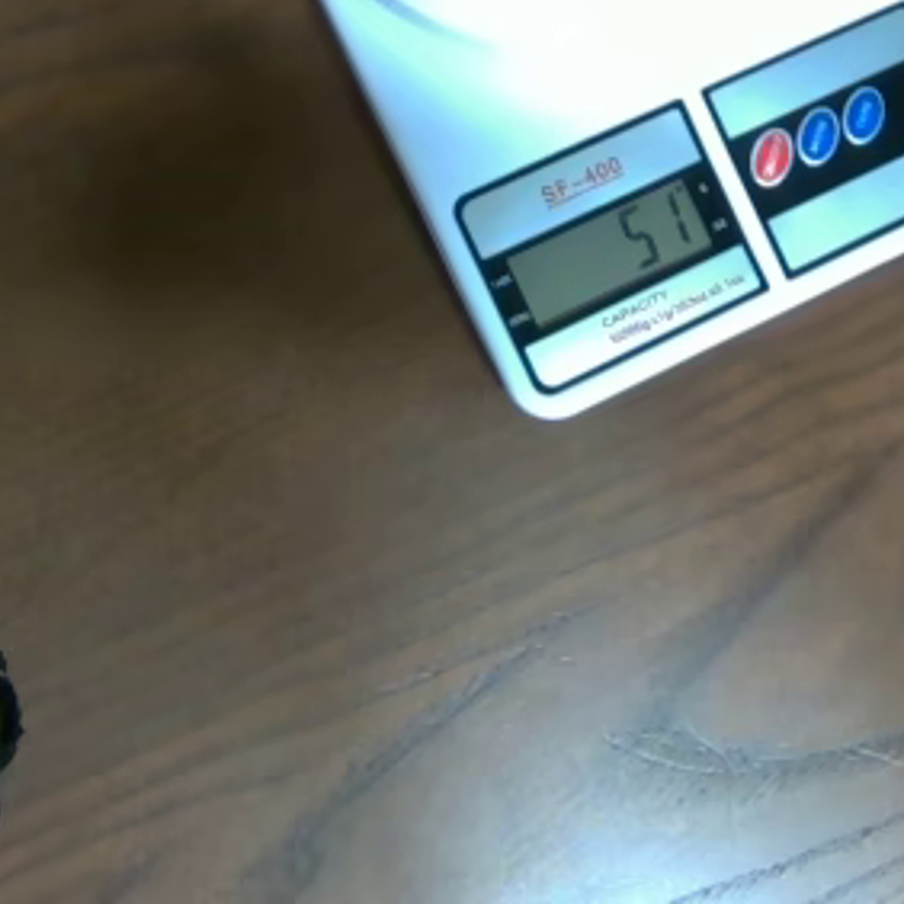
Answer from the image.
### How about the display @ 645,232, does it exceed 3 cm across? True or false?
false

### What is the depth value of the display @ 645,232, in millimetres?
about 271 mm

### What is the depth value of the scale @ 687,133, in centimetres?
about 27.4 cm

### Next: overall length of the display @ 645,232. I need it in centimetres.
about 5.0 cm

